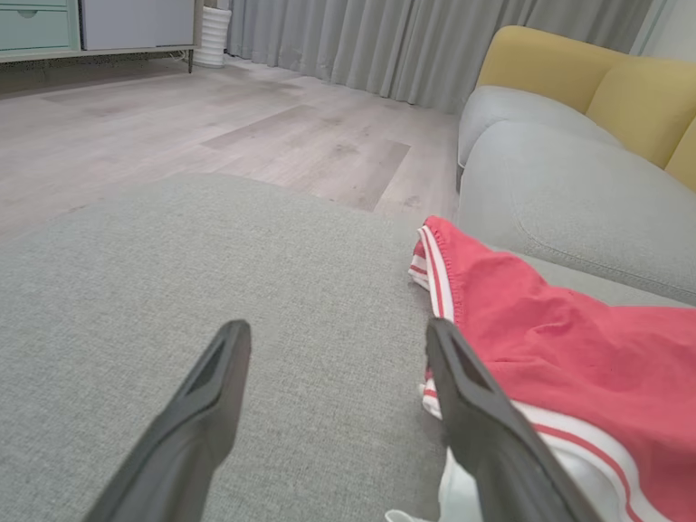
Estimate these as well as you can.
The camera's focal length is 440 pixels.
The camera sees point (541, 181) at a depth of 85.1 centimetres.
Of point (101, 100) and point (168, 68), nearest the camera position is point (101, 100).
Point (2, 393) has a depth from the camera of 20.4 centimetres.
